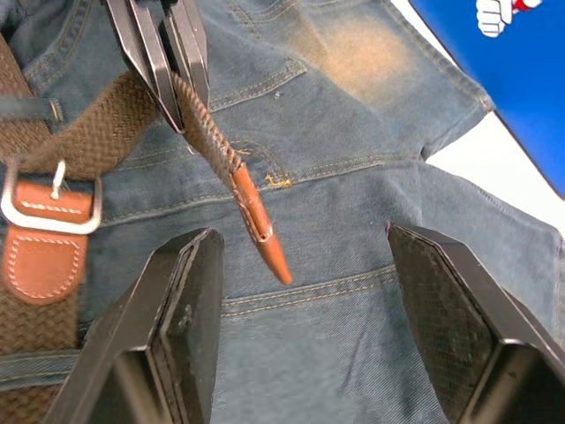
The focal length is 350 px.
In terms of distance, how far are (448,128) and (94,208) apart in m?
0.323

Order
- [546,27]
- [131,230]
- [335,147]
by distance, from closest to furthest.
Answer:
[131,230]
[335,147]
[546,27]

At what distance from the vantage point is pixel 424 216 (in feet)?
0.906

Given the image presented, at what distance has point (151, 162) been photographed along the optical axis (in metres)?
0.213

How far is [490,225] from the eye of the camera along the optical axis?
31.2 cm

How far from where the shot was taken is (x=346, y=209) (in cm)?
25.0

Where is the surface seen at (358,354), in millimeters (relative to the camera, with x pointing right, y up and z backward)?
(46, -88, -207)

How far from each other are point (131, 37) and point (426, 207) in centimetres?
23.9

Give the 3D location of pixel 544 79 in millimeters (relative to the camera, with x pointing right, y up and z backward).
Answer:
(273, 134, -355)

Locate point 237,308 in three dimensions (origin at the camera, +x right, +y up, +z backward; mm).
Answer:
(-27, -58, -200)

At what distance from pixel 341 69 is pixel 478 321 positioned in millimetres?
315

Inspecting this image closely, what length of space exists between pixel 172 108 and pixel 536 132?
0.399m

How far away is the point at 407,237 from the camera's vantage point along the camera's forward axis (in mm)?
89

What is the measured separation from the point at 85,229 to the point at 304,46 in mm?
255

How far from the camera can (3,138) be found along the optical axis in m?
0.172

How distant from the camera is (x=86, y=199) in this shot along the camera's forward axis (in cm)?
18.2

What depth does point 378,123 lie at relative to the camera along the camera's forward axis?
1.006 feet

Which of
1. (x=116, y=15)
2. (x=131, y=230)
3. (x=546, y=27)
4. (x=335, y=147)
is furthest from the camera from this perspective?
(x=546, y=27)

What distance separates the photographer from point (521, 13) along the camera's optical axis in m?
0.355

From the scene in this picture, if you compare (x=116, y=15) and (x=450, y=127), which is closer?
(x=116, y=15)

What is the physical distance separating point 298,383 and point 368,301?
6.6 centimetres

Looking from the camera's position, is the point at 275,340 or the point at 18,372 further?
the point at 275,340

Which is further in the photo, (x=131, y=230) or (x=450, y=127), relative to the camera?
(x=450, y=127)
